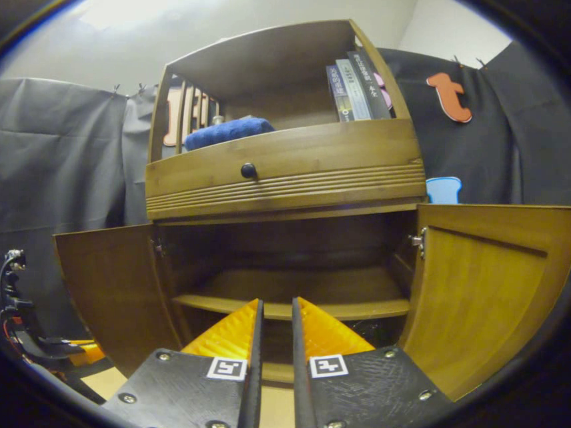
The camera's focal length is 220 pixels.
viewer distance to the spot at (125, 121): 744 millimetres
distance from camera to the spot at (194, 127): 659 millimetres
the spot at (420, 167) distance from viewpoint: 264 millimetres
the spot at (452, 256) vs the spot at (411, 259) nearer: the spot at (452, 256)
